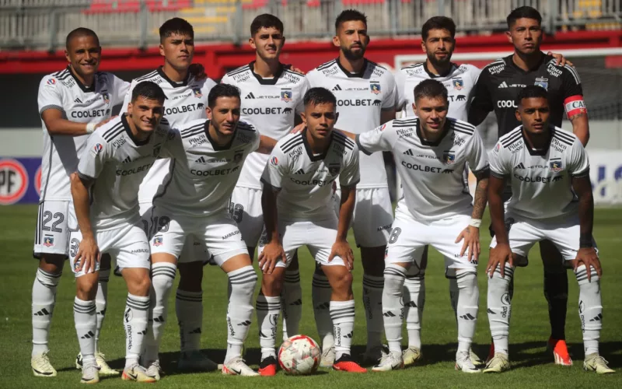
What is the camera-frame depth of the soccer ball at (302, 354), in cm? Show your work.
Edges: (278, 354), (321, 354)
Physical span across the line of sight ~ 31.9 cm
Span in pixels = 321 - 278 = 43 px
Focal length ~ 1820 px
Depth = focal length * physical span / span in pixels = 1820 * 31.9 / 43 = 1350.2 cm
